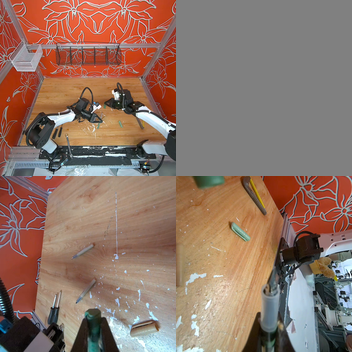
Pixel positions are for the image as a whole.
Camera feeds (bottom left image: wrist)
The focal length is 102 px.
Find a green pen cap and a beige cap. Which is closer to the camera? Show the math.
Green pen cap: pixel (93, 313), depth ~ 8.7 cm
Beige cap: pixel (144, 328), depth ~ 20.1 cm
Depths: 8.7 < 20.1
Closer to the camera: green pen cap
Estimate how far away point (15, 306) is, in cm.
62.2
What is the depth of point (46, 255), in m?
0.598
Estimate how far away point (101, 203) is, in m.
0.327
